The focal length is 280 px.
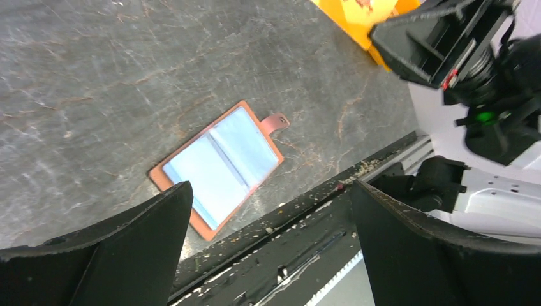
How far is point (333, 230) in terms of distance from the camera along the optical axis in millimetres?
460

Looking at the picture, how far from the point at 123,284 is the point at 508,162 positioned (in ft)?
1.387

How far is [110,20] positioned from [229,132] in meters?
0.172

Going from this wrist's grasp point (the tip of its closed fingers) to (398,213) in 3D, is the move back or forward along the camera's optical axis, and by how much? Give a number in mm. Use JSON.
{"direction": "back", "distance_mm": 52}

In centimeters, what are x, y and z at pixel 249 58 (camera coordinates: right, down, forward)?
(-3.6, -13.7, 39.4)

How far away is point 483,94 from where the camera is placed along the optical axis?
30.6 cm

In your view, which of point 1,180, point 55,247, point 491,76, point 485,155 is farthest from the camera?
point 485,155

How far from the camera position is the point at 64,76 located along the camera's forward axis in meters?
0.254

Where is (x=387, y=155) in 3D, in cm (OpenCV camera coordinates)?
(24.9, 0.2, 60.9)

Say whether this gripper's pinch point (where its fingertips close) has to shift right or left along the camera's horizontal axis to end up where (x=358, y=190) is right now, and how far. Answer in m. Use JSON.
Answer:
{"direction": "right", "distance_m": 0.043}

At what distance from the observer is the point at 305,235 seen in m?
0.420

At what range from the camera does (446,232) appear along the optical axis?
80 mm

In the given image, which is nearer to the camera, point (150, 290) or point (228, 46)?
point (150, 290)

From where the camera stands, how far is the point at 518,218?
407 millimetres

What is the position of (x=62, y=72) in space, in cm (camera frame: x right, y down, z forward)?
(-19.7, -7.5, 25.3)

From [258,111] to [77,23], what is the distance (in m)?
0.220

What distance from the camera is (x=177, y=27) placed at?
330 mm

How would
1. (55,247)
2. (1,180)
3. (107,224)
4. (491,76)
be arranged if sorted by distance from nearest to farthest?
1. (55,247)
2. (107,224)
3. (1,180)
4. (491,76)

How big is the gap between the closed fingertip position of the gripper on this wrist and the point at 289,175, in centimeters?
26.7

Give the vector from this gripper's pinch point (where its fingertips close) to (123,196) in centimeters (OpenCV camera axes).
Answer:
(-14.9, 2.3, 12.4)

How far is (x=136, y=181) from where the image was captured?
0.282m

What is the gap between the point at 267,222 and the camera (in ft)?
1.268

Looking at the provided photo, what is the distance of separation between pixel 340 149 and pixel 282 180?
15.0 centimetres

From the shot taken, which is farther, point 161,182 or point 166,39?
point 166,39

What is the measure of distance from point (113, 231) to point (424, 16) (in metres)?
0.284

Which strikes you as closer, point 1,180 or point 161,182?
point 1,180

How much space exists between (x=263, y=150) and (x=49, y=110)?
9.13 inches
